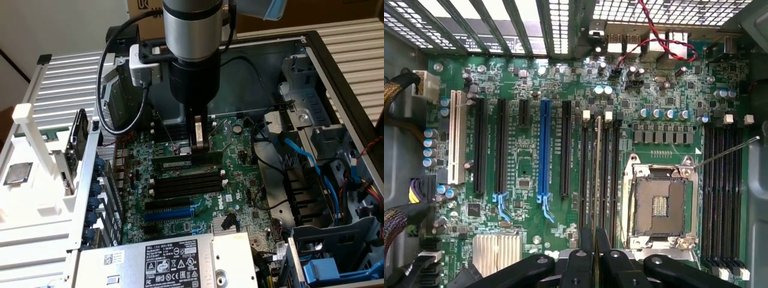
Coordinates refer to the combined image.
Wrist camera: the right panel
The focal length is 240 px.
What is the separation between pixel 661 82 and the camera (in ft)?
0.781

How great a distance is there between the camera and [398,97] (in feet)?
0.675

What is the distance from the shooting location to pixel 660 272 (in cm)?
9.5

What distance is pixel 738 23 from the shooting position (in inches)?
7.66

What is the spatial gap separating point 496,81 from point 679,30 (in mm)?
176

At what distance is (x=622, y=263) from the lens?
10.1 centimetres

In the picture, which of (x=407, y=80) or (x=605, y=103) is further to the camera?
(x=605, y=103)

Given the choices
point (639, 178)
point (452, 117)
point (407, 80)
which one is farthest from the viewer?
point (639, 178)

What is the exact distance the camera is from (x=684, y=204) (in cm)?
23.7

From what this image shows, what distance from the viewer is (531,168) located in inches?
9.13

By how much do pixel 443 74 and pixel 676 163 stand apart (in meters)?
0.247

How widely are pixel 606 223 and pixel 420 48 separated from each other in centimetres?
24.1

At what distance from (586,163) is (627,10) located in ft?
0.445

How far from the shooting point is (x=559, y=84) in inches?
9.22

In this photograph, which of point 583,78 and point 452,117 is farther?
point 583,78

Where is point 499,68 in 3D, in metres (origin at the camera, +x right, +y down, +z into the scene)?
(-0.075, -0.078, 0.232)

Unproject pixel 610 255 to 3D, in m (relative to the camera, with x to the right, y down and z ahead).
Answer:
(0.016, 0.051, 0.109)
